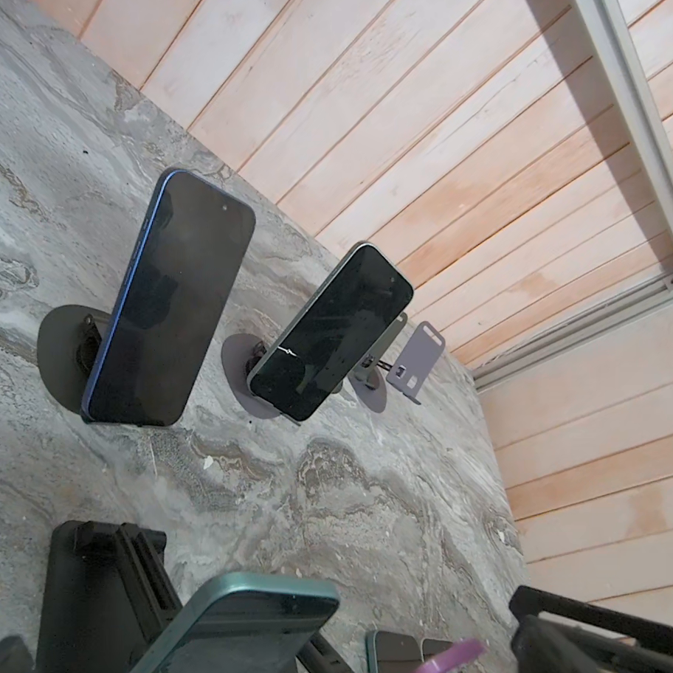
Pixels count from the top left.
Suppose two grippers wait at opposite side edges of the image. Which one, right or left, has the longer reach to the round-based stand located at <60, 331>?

right

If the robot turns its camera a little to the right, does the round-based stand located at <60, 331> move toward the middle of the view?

no

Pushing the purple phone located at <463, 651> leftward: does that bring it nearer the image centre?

yes

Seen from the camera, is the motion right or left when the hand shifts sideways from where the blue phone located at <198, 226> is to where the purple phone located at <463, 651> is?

right

